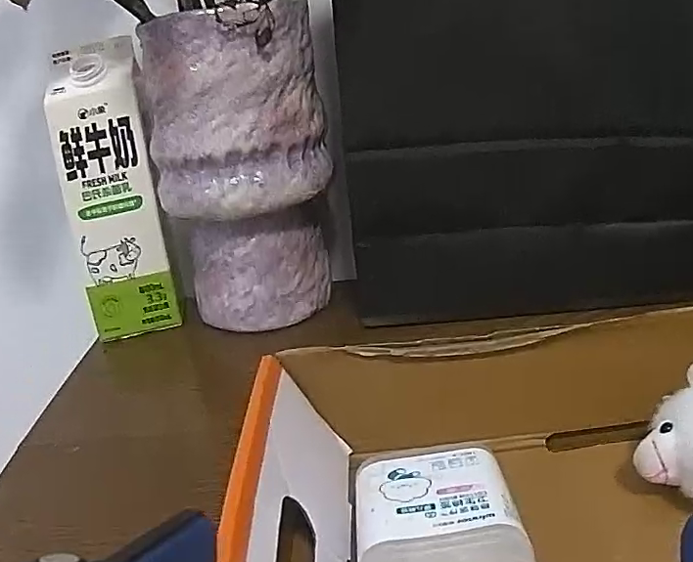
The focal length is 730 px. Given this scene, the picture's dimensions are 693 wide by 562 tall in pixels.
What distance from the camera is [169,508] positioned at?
14.41 inches

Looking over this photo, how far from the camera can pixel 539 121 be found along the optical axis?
47.9 cm

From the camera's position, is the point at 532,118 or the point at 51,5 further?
the point at 51,5

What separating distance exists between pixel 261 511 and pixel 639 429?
21.8cm

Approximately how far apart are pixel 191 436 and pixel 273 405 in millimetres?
132

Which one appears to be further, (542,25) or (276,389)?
(542,25)

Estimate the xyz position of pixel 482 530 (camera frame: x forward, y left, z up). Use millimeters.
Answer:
(255, -49, -92)

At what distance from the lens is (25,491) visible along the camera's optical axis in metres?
0.396

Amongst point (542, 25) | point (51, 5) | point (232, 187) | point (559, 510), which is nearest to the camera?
point (559, 510)

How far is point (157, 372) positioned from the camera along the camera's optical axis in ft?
1.697

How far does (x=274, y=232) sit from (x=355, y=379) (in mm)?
200

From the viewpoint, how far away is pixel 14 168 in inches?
25.28

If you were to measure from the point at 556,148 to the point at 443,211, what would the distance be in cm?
9.0

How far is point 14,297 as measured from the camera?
27.28 inches

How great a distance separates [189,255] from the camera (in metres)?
0.605

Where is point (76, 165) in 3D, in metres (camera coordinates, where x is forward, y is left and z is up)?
(0.527, 0.206, 0.089)

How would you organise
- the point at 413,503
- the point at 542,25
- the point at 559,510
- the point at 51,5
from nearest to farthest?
the point at 413,503, the point at 559,510, the point at 542,25, the point at 51,5

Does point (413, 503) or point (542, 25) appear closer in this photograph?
point (413, 503)

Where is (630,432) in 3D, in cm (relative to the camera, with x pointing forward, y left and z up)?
(36.4, -15.1, -8.1)

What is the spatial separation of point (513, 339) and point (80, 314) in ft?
1.597

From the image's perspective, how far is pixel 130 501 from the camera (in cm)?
37.7

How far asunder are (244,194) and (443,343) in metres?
0.207

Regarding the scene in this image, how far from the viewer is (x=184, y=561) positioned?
0.407ft
